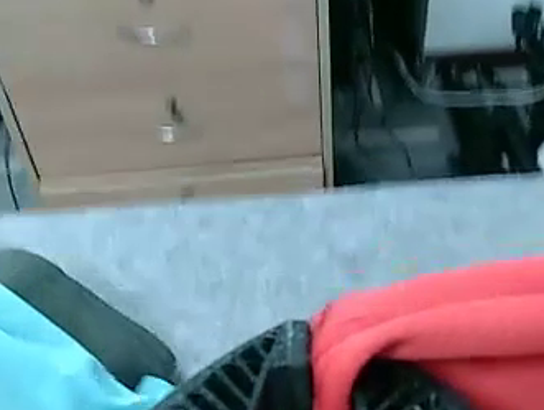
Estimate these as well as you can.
Depth-wise, of point 479,147 and point 227,377, the nearer is point 227,377.
Measured from the camera, point 257,394 is 11 centimeters away.
The vector from point 257,394 to point 244,83 has a length of 119 centimeters.
The estimated depth of point 429,125 from the camera is 153 centimeters.
